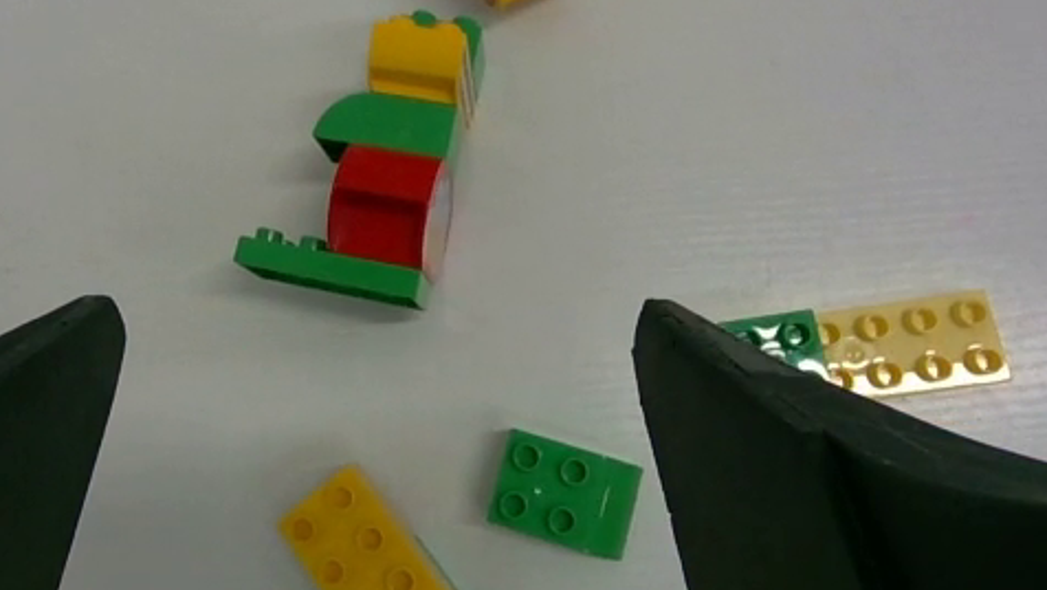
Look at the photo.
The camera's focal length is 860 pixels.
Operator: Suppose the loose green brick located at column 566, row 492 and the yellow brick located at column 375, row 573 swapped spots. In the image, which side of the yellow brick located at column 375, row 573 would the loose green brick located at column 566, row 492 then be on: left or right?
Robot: left
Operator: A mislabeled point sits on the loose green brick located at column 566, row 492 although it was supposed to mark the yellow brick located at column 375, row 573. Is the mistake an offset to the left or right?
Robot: right
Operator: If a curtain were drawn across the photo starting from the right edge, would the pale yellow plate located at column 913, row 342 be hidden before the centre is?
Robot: yes
